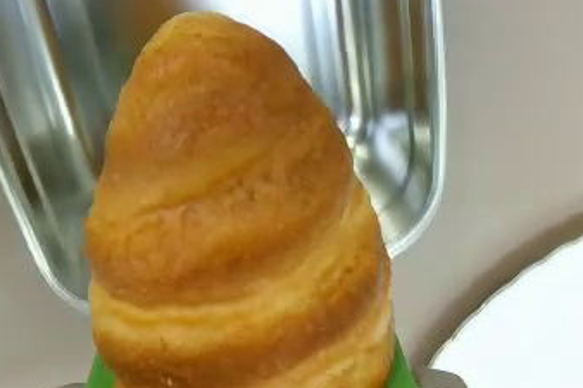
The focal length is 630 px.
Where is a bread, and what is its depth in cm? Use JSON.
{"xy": [242, 309], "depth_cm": 9.5}
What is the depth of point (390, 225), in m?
0.199
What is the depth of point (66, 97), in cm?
21.4
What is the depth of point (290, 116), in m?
0.100
